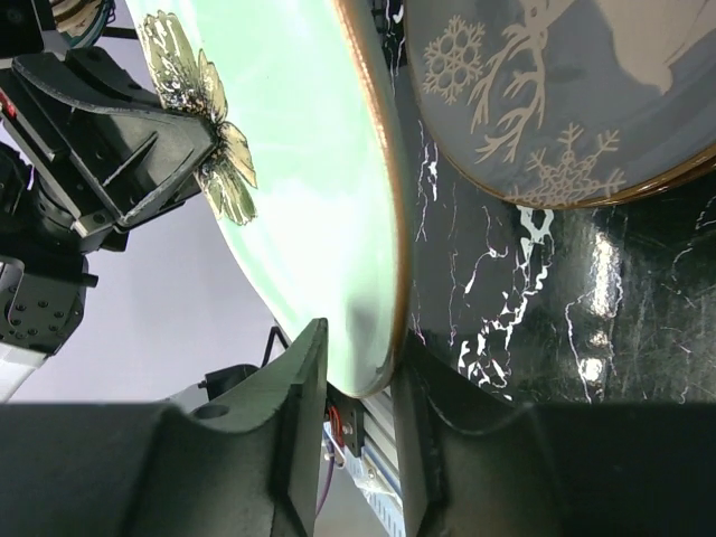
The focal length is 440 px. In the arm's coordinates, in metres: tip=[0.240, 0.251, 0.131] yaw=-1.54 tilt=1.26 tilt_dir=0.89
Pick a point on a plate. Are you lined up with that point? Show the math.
Plate: pixel (321, 243)
Going straight down, the gripper lands at: (357, 330)
Error right in the picture ≈ -0.015 m
Error up in the picture ≈ 0.028 m
Picture right, in the arm's axes = (cos(yaw), sin(yaw)) = (cos(-1.54), sin(-1.54)) = (0.031, -1.000)
Picture up, in the arm's axes = (-sin(yaw), cos(yaw)) = (1.000, 0.031)
Move = error right * picture right + error up * picture up = -0.015 * (0.031, -1.000) + 0.028 * (1.000, 0.031) = (0.028, 0.016) m
Target = tip + move = (0.240, 0.251) + (0.028, 0.016) = (0.268, 0.267) m
Distance to move = sqrt(0.028^2 + 0.016^2) = 0.032 m
Lined up (within 0.02 m)? 0.032 >= 0.02, so no
